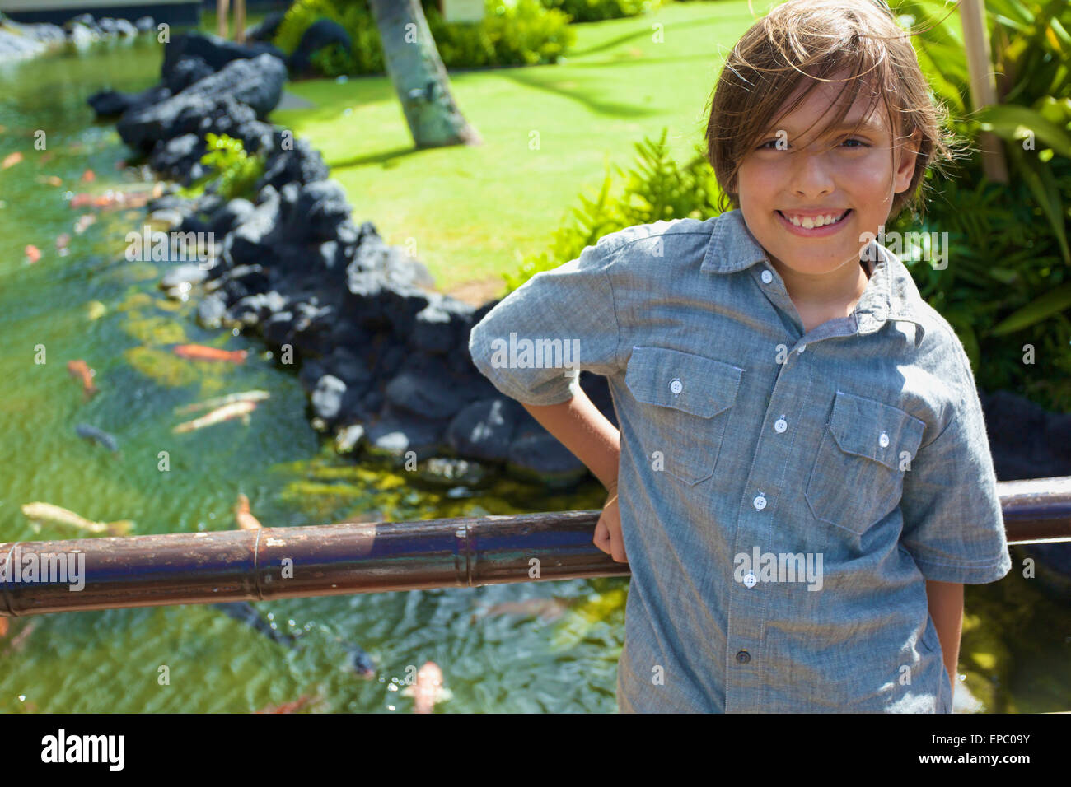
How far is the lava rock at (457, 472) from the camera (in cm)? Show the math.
Edge pixels: (417, 468), (488, 476)
Real span ≈ 40.9 cm
Span in pixels = √((488 - 417)² + (476 - 468)²) = 71 px
Focal length ≈ 990 px
Distance = focal length × real span / span in pixels = 990 × 40.9 / 71 = 570.3 cm
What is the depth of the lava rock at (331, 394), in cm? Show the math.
Edge pixels: (328, 374), (328, 420)
Real span ≈ 29.2 cm
Span in pixels = 420 - 374 = 46 px
Distance = focal length × real span / span in pixels = 990 × 29.2 / 46 = 628.4 cm
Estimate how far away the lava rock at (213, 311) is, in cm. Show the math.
Edge pixels: (211, 293), (211, 329)
Real span ≈ 27.8 cm
Span in pixels = 329 - 293 = 36 px
Distance = focal length × real span / span in pixels = 990 × 27.8 / 36 = 764.5 cm
